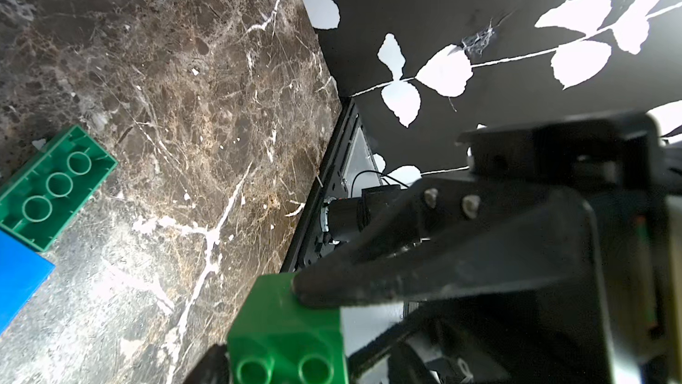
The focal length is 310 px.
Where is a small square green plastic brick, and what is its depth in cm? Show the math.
Location: (285, 339)
Edge pixels: (231, 370), (344, 355)
Size in pixels = √((344 - 231)² + (370 - 355)²) = 114 px
Real size ≈ 2.9 cm
Distance = focal length × real size / size in pixels = 310 × 2.9 / 114 = 7.9 cm
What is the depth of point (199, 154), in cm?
29.8
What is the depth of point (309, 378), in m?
0.079
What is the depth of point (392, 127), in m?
0.731
